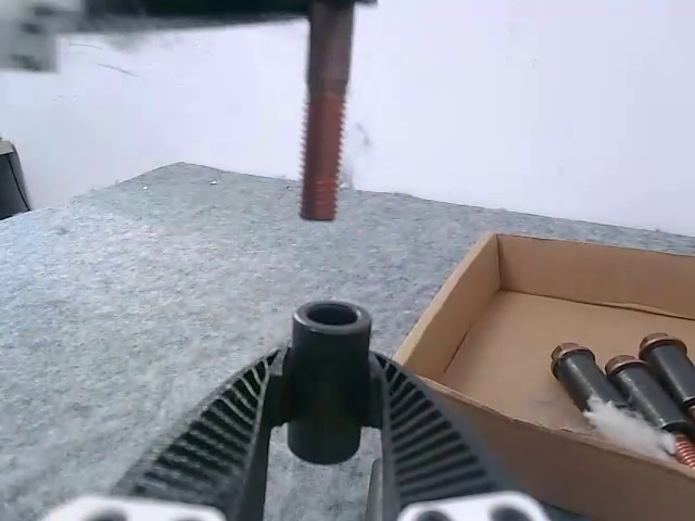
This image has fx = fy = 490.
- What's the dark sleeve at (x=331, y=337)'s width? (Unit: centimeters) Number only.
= 2.0
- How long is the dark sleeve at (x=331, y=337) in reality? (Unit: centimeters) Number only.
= 3.9
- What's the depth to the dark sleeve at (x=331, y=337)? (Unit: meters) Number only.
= 0.107
